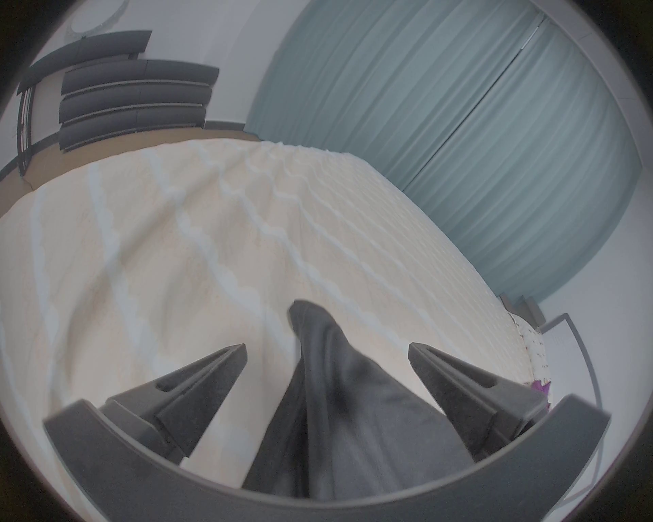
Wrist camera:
How far back from the lens is point <202, 362>, in inches? Digits only.
2.4
Could you check which is nearer to the camera, point <298, 175> or point <227, 195>?
point <227, 195>
Depth estimate for point <403, 379>, please. I need it in inches. Digits only.
6.0
Point <281, 316> vs point <417, 176>: is the first one nearer the camera?
yes
